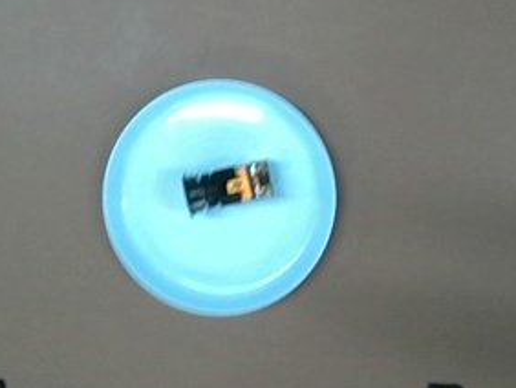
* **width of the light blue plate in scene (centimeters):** 18.6
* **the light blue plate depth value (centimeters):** 57.4
